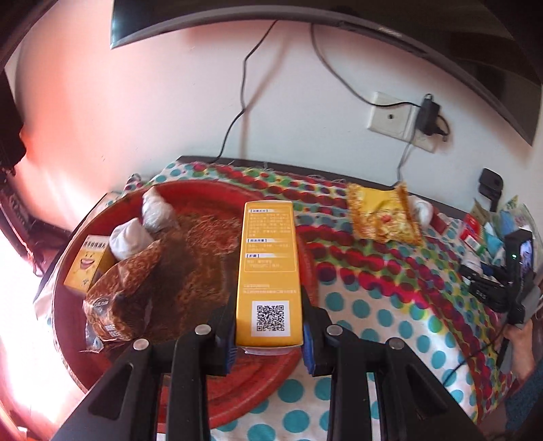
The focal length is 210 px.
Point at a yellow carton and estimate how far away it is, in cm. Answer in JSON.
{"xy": [268, 311], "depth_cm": 9.2}
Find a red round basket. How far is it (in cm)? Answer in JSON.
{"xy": [255, 377], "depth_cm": 16.1}
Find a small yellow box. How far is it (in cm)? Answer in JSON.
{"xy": [95, 257], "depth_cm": 19.7}
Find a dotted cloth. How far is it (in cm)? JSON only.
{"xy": [381, 291], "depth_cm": 23.5}
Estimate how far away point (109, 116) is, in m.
0.387
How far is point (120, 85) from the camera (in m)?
0.324
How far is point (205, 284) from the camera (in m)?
0.230
